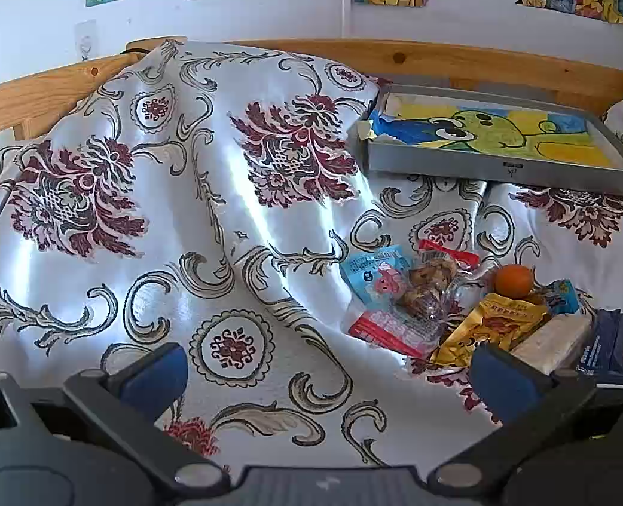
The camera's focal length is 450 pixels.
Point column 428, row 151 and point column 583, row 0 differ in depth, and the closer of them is point column 428, row 151.
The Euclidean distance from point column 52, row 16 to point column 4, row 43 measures 7.4 inches.
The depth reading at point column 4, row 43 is 32.5 inches.
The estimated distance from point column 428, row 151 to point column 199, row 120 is 10.1 inches.
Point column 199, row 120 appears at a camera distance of 18.0 inches.
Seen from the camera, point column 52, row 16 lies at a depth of 30.7 inches.
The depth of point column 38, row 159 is 14.1 inches.
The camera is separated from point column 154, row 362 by 4.6 inches.
